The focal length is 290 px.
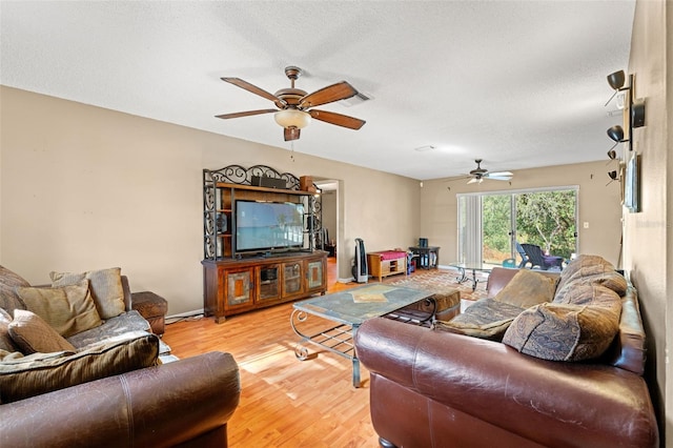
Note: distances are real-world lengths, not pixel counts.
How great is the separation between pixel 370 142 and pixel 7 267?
4321mm

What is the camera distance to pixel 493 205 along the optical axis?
727 cm

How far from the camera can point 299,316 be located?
3.79 m

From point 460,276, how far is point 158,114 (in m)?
6.34

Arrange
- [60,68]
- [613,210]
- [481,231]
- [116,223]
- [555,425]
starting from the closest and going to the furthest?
[555,425] < [60,68] < [116,223] < [613,210] < [481,231]

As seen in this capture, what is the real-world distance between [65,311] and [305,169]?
146 inches

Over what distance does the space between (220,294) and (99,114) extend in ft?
7.80

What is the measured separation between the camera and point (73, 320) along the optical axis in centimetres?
225

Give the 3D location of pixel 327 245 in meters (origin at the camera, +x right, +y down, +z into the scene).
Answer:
(-0.30, 0.73, 10.01)

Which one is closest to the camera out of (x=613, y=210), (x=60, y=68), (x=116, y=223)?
(x=60, y=68)

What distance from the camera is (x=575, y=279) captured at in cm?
211

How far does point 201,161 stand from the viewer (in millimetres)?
3930

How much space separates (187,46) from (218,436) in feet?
7.72

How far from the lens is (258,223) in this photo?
4285mm

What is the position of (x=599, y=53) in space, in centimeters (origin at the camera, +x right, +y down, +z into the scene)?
(194, -126, 216)

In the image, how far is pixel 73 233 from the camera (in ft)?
9.96

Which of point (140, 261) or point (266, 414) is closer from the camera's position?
point (266, 414)

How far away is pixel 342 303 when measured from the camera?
2.70 m

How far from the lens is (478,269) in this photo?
5.12 meters

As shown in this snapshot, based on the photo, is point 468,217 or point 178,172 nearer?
point 178,172

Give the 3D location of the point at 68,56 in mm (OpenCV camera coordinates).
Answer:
(-2003, -1255, 2199)

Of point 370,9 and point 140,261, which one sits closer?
point 370,9

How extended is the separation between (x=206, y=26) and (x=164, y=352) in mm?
2129
